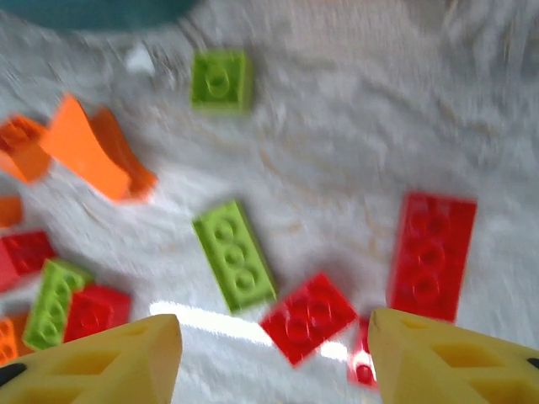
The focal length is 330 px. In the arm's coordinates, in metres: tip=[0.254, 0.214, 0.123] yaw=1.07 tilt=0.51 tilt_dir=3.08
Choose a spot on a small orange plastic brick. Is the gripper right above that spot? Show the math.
Small orange plastic brick: pixel (90, 146)
Where the gripper would land: (315, 263)
Error right in the image ≈ -0.127 m
Error up in the image ≈ 0.073 m
Image right, in the arm's axes = (cos(yaw), sin(yaw)) = (cos(1.07), sin(1.07)) = (0.480, 0.877)
Image up, in the arm's axes = (-sin(yaw), cos(yaw)) = (-0.877, 0.480)
Move = error right × image right + error up × image up = -0.127 × (0.480, 0.877) + 0.073 × (-0.877, 0.480) = (-0.125, -0.076) m
Goal = tip + move = (0.254, 0.214) + (-0.125, -0.076) = (0.129, 0.138) m
Distance to move = √((-0.125)² + (-0.076)²) = 0.146 m
Lined up (within 0.02 m)? 0.146 ≥ 0.02, so no
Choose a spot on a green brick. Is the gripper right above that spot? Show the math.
Green brick: pixel (223, 231)
Where the gripper would land: (315, 263)
Error right in the image ≈ -0.054 m
Error up in the image ≈ 0.020 m
Image right, in the arm's axes = (cos(yaw), sin(yaw)) = (cos(1.07), sin(1.07)) = (0.480, 0.877)
Image up, in the arm's axes = (-sin(yaw), cos(yaw)) = (-0.877, 0.480)
Move = error right × image right + error up × image up = -0.054 × (0.480, 0.877) + 0.020 × (-0.877, 0.480) = (-0.043, -0.038) m
Goal = tip + move = (0.254, 0.214) + (-0.043, -0.038) = (0.211, 0.176) m
Distance to move = √((-0.043)² + (-0.038)²) = 0.057 m
Lined up (within 0.02 m)? 0.057 ≥ 0.02, so no
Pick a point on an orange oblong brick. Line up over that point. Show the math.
Orange oblong brick: pixel (10, 204)
Where the gripper would land: (315, 263)
Error right in the image ≈ -0.215 m
Error up in the image ≈ 0.042 m
Image right, in the arm's axes = (cos(yaw), sin(yaw)) = (cos(1.07), sin(1.07)) = (0.480, 0.877)
Image up, in the arm's axes = (-sin(yaw), cos(yaw)) = (-0.877, 0.480)
Move = error right × image right + error up × image up = -0.215 × (0.480, 0.877) + 0.042 × (-0.877, 0.480) = (-0.140, -0.168) m
Goal = tip + move = (0.254, 0.214) + (-0.140, -0.168) = (0.114, 0.046) m
Distance to move = √((-0.140)² + (-0.168)²) = 0.219 m
Lined up before moving (within 0.02 m)? 0.219 ≥ 0.02, so no
